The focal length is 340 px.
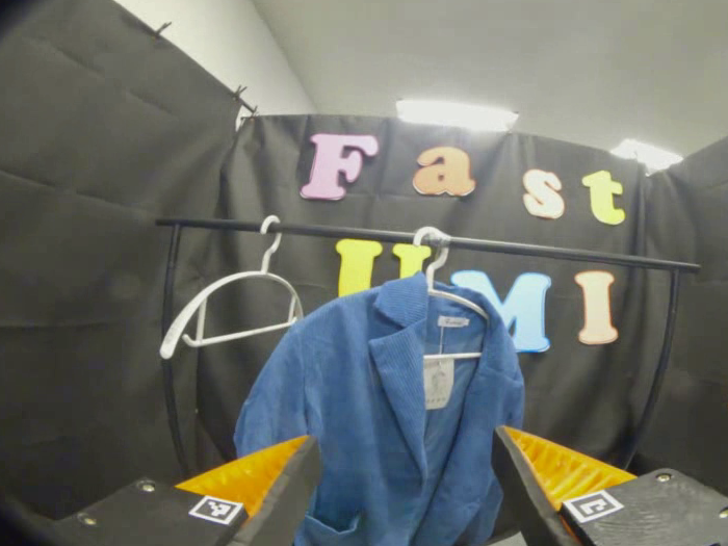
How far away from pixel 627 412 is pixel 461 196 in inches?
44.55

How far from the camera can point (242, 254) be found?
129.0 cm

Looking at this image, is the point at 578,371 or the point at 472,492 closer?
the point at 472,492

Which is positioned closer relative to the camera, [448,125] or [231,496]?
[231,496]

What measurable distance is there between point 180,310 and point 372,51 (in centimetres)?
265.7

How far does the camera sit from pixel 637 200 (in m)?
0.867

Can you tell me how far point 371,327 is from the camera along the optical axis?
40.0 centimetres

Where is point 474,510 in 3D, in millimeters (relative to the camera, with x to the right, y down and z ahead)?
(180, 489, 428)

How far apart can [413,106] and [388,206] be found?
87.93 inches

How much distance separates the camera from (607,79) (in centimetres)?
172.1

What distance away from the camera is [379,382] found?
378 millimetres

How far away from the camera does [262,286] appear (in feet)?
4.032

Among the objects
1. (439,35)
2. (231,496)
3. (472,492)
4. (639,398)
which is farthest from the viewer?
(439,35)

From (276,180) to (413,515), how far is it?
4.580 ft

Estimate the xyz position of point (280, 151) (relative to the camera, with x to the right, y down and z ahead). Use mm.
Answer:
(-395, -622, 1393)

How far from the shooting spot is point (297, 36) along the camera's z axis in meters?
2.060

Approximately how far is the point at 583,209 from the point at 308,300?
1.101m

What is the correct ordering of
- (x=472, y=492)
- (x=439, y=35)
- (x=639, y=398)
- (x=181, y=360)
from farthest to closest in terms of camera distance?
(x=439, y=35) → (x=181, y=360) → (x=639, y=398) → (x=472, y=492)

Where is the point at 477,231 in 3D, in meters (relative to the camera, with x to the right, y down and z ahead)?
(0.427, -0.178, 1.189)

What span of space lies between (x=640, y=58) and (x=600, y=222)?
2.037 meters

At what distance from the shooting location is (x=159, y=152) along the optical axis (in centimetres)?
102.2

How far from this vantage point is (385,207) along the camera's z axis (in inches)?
50.88
